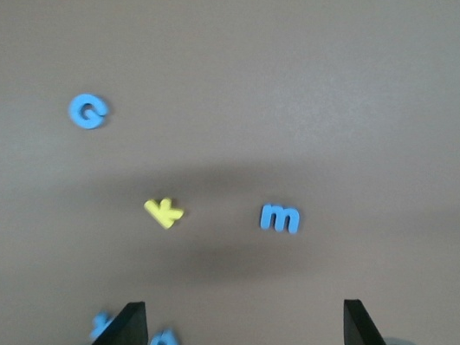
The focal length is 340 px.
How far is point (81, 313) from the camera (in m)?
0.346
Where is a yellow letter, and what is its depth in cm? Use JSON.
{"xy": [163, 211], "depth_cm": 32.4}
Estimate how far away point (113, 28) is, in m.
0.309
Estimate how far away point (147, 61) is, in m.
0.313
